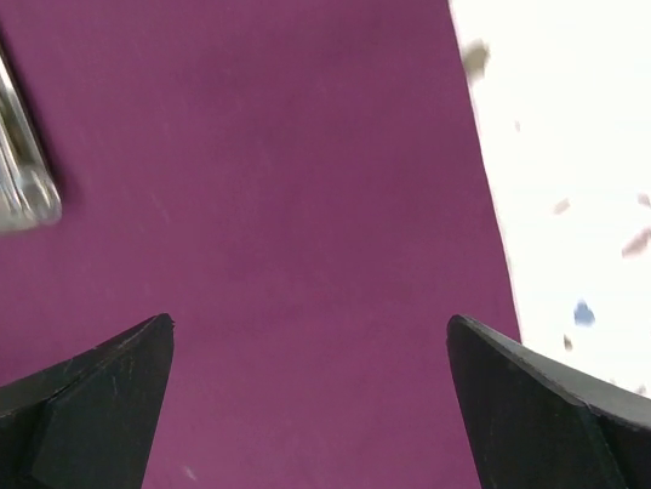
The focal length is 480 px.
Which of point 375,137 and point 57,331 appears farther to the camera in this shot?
point 57,331

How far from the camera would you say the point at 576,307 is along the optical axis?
0.984 feet

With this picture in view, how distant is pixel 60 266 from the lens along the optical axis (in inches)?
12.11

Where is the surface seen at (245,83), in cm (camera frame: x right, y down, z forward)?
(-4.2, -8.4, 25.3)

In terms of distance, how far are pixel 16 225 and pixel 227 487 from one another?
0.870 ft

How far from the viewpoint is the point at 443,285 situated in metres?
0.30

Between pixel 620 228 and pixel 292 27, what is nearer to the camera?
pixel 292 27

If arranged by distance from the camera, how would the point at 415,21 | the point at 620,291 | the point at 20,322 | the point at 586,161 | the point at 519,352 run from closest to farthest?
the point at 519,352 < the point at 415,21 < the point at 586,161 < the point at 620,291 < the point at 20,322

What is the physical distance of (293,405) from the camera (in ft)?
1.14

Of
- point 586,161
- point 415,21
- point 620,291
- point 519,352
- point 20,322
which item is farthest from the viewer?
point 20,322

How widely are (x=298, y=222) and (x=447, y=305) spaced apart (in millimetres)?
108

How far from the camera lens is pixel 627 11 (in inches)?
9.11

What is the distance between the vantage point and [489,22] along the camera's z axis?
236mm

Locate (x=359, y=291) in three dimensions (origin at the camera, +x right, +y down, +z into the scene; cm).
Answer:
(2.1, 3.0, 30.3)

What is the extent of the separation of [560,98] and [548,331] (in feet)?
0.48

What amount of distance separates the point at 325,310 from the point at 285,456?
14.5 cm

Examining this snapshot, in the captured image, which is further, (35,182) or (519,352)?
(35,182)

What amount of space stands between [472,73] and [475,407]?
0.18m

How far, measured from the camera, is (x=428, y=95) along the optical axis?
251mm

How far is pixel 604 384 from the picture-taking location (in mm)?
88

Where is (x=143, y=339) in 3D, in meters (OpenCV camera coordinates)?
(-0.047, 0.025, 0.121)

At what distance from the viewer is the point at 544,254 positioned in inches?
11.27
